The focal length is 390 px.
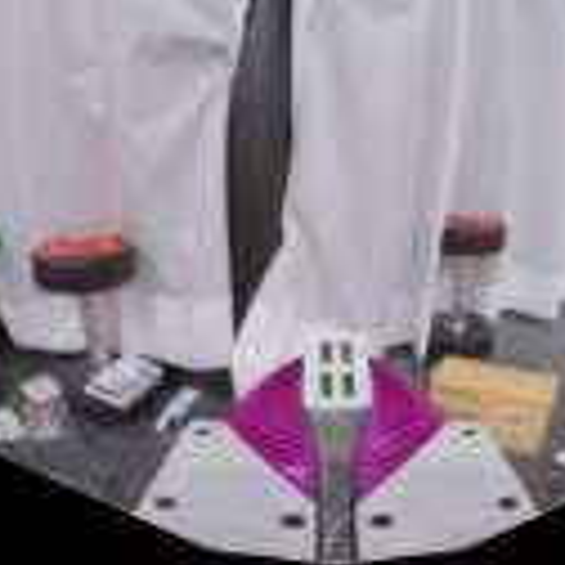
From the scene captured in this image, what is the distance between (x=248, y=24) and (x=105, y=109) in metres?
0.233

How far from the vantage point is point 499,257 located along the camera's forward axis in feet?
2.425

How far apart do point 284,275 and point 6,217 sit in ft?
1.560

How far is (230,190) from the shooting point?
1.790 ft

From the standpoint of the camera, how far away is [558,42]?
0.574 metres

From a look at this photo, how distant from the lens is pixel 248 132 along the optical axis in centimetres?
52.1

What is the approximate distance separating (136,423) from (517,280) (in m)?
0.853

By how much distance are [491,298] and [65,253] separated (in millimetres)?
799

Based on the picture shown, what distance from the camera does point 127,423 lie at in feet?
1.781

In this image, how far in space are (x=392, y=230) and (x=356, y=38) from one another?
0.279 m

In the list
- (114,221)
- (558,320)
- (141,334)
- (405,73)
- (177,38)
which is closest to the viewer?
(177,38)

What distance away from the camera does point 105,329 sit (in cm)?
60.4

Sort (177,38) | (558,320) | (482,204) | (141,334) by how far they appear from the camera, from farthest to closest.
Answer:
(558,320) → (482,204) → (141,334) → (177,38)

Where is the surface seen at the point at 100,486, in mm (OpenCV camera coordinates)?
(-240, 274, 409)

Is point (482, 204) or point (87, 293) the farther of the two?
point (482, 204)

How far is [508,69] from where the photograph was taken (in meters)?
0.582

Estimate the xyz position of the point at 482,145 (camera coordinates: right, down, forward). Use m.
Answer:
(0.387, -0.258, 0.660)

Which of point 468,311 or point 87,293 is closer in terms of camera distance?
point 87,293

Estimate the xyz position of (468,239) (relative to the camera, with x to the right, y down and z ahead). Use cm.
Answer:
(31.9, -6.6, 62.1)

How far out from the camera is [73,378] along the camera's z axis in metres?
0.563

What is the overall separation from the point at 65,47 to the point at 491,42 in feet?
2.446

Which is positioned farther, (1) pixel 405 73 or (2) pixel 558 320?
(2) pixel 558 320

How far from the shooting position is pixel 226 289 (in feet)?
1.880
